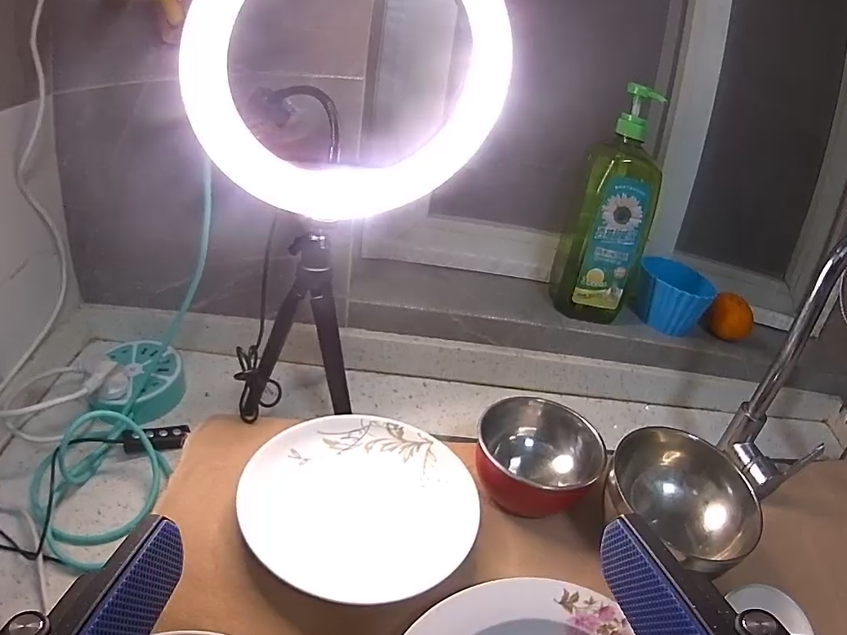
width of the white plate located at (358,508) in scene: 177 mm.
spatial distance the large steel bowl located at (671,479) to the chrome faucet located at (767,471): 142 mm.
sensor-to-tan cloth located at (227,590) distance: 312 mm.
